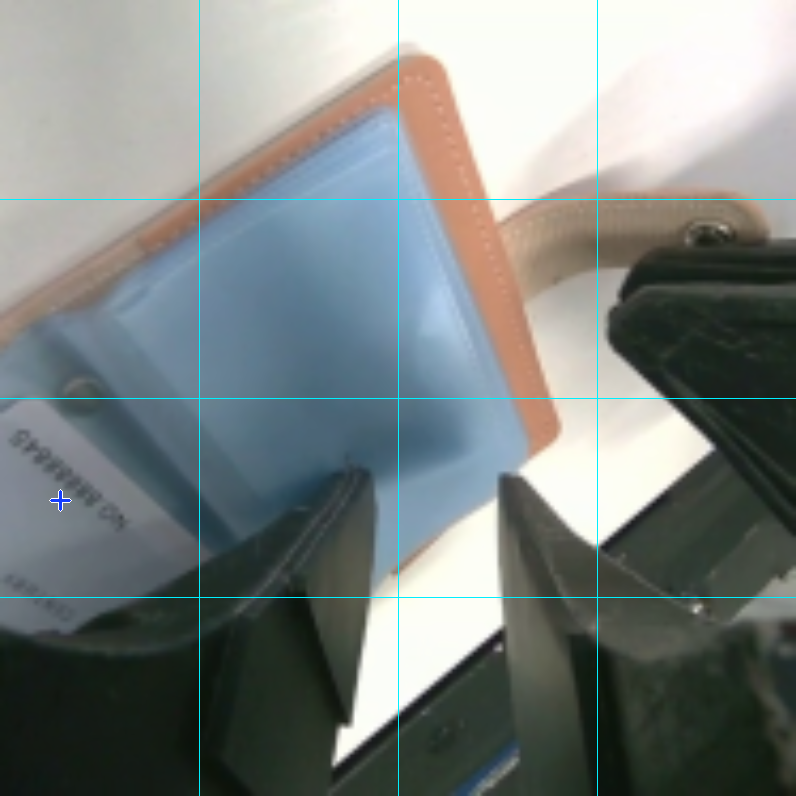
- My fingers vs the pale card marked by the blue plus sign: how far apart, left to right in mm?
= left: 58
